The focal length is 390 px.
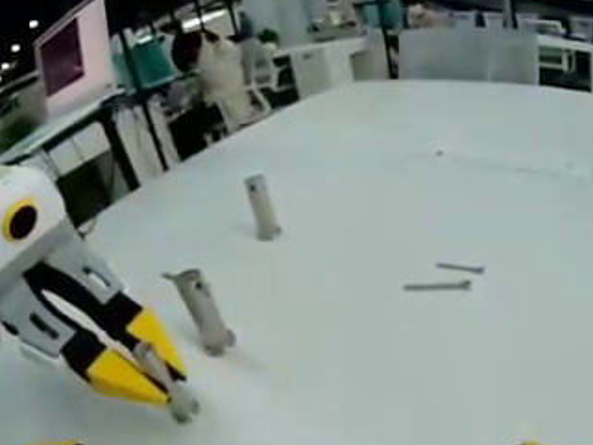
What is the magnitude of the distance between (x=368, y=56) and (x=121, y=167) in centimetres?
334.1

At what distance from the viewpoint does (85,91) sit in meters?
0.755

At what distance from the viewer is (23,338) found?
180mm

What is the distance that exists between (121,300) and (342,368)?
0.147 meters

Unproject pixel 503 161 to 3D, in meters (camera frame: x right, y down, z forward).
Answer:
(0.269, -0.087, 0.458)

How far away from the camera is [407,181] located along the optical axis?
451 mm

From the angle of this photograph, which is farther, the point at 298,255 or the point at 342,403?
the point at 298,255

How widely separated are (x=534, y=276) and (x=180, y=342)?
0.286m

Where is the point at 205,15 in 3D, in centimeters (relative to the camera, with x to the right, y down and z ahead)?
(-128.7, -309.6, 508.2)

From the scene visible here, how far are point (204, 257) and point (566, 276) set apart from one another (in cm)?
34.2

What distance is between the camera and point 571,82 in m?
3.184

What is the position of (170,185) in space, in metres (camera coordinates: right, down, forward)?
(-0.212, -0.067, 0.641)

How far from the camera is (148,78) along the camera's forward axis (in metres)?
1.820

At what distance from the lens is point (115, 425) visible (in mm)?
221

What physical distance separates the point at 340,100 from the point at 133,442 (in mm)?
886

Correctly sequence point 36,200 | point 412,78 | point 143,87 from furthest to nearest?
point 143,87 > point 412,78 > point 36,200

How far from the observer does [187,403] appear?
0.709 feet

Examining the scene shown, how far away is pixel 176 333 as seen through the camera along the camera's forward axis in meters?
0.298

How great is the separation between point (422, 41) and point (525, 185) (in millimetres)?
832

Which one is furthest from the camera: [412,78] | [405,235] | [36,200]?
[412,78]

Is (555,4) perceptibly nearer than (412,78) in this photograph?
No

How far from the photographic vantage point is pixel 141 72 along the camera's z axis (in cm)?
181.2

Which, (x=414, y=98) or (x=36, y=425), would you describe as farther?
(x=414, y=98)
